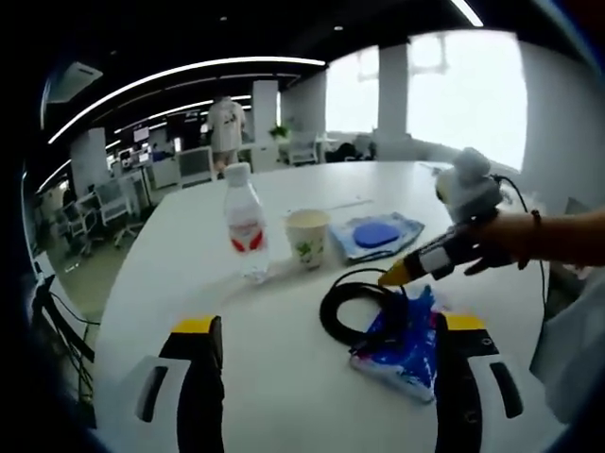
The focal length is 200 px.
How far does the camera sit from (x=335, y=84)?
3404 millimetres

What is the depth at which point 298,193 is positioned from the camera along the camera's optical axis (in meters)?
0.663

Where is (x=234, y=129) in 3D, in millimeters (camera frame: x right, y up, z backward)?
(-1130, 1326, -2154)

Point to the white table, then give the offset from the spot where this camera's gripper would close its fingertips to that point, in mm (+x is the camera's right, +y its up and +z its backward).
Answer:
(161, 283), offset (-294, -43, -146)

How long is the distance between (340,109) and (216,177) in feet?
9.463

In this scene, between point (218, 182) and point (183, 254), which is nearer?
point (183, 254)

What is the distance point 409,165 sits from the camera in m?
1.233

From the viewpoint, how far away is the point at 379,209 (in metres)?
0.554

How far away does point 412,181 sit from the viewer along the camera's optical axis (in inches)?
33.45

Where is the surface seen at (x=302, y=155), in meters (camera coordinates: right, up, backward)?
(-0.330, 1.293, -3.162)

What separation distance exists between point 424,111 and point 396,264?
282.1 cm

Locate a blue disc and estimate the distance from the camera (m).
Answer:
(378, 233), 0.408 m

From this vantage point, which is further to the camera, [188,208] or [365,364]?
[188,208]

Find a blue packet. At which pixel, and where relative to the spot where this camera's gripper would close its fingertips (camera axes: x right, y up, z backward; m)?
(408, 338), offset (0.101, -0.070, -0.067)

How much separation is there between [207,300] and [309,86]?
5.483m

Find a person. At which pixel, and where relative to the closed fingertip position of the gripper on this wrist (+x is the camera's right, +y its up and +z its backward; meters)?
[225,123], offset (-1.211, 1.418, -1.888)

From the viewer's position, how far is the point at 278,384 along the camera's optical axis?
0.160 meters

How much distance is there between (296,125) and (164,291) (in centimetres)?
586.8

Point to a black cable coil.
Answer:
(362,310)

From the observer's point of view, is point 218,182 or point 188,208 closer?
point 188,208

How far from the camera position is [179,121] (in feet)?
6.850

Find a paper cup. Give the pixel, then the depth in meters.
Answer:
(307, 238), 0.294 meters

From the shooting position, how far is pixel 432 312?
8.56 inches
